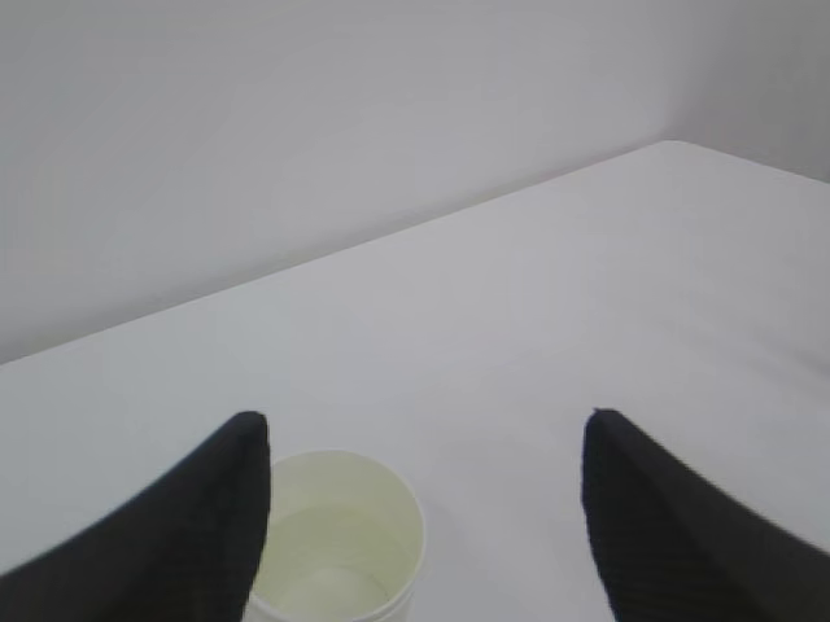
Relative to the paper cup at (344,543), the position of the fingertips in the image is higher.
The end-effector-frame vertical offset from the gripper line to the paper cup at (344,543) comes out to 5.3 inches down.
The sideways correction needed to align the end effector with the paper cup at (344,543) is 1.4 inches left.
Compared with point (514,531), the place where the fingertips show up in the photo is higher.
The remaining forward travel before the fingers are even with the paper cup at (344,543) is 4.8 inches.
